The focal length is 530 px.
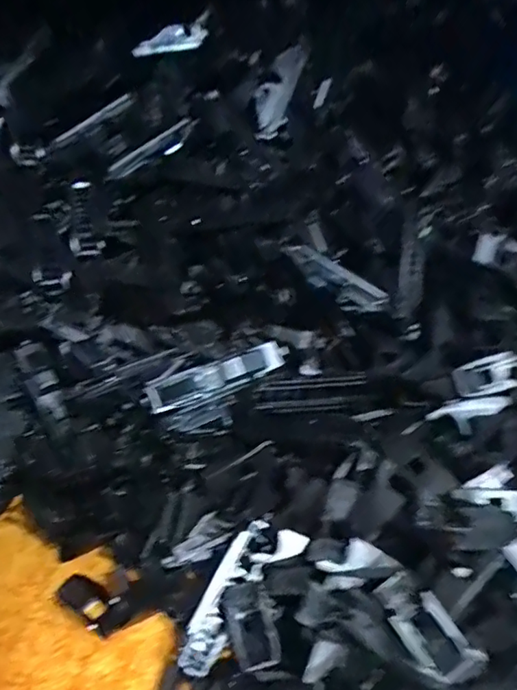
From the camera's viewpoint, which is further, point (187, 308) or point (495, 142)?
point (495, 142)

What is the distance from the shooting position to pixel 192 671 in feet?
0.815

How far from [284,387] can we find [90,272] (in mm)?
161

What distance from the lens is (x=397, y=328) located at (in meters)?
0.314

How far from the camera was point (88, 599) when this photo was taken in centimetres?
29.8

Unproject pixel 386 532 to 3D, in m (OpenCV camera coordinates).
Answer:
(0.059, 0.087, 0.246)

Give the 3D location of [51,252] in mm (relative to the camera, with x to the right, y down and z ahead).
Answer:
(-141, -63, 361)

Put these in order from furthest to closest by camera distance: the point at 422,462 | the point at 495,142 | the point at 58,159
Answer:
1. the point at 58,159
2. the point at 495,142
3. the point at 422,462

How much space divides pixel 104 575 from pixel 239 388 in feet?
0.443

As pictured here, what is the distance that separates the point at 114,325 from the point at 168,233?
7.4 cm

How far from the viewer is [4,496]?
0.319m

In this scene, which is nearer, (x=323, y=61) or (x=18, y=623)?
(x=18, y=623)

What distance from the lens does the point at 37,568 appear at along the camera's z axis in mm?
312

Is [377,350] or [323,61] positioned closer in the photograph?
[377,350]

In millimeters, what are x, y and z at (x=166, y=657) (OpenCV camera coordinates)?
(-47, 159, 270)

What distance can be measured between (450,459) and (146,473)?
0.172 metres

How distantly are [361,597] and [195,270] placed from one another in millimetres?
205

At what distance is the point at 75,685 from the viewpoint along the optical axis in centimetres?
26.4

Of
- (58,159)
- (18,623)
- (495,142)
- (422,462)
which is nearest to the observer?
(422,462)

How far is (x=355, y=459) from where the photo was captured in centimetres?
27.6

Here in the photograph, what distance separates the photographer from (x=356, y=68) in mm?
372

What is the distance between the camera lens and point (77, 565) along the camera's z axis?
12.25 inches

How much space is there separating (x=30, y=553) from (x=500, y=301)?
1.025ft
